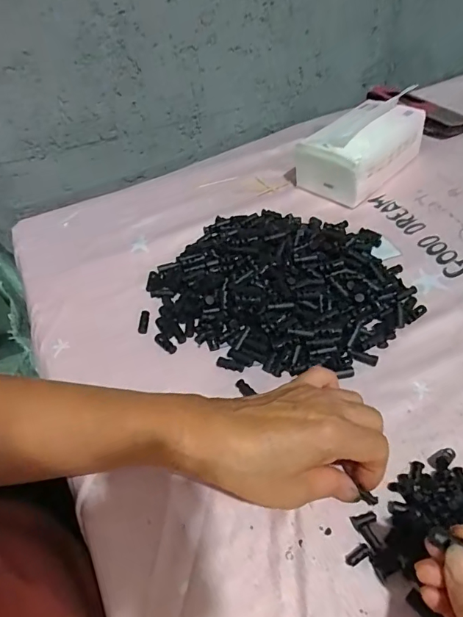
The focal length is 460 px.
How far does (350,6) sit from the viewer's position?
866 millimetres

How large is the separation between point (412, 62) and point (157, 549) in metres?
1.012

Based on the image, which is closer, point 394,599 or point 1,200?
point 394,599

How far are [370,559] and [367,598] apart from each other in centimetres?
2.2

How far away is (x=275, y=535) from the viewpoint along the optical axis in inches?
12.29

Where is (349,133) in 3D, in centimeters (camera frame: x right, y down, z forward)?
(13.9, -20.7, 53.9)

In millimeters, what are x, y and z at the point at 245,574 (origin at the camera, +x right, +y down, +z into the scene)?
(9, 175, 299)

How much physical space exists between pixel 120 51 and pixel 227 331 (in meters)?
0.582

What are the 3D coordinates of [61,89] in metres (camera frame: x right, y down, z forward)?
(-0.286, -0.367, 0.766)

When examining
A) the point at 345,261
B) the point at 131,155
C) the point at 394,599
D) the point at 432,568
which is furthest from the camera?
the point at 131,155

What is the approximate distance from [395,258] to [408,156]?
19.9cm

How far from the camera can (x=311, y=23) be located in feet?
2.821

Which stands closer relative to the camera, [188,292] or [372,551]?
[372,551]

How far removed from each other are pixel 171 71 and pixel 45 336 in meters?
0.582

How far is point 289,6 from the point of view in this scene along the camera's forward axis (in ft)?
2.706

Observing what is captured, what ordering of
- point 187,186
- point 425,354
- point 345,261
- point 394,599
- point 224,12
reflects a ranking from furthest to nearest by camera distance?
point 224,12 > point 187,186 > point 345,261 > point 425,354 > point 394,599

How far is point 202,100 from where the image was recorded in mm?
873

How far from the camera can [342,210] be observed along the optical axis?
1.809 ft

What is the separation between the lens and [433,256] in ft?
1.614

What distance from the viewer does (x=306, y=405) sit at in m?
0.291

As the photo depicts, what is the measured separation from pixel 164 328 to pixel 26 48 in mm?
556

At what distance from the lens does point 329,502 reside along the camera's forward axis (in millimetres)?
324

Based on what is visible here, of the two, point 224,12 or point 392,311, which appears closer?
point 392,311
